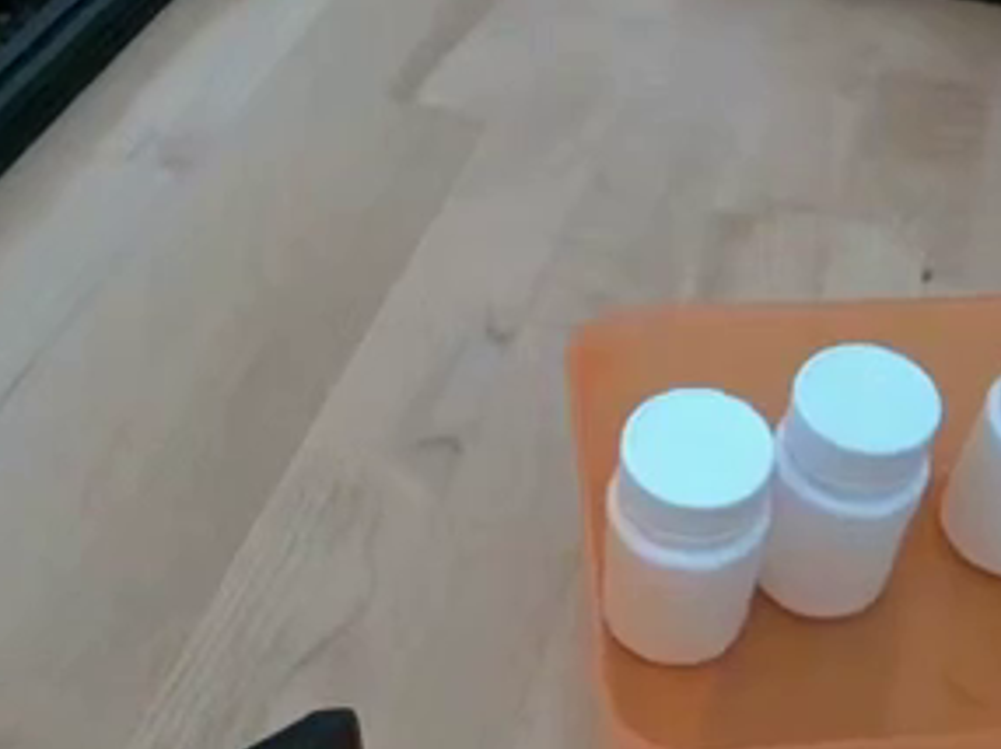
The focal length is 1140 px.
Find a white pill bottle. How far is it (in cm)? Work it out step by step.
Position in the image: (687, 495)
Edges: (605, 522), (769, 531)
Span in pixels = √((769 − 605)² + (531 − 522)²) = 164 px
True span ≈ 3.9 cm
Depth = focal length × true span ÷ span in pixels = 1140 × 3.9 ÷ 164 = 27.1 cm
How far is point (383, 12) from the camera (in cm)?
48.2
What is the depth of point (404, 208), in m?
0.411
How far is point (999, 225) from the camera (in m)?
0.420
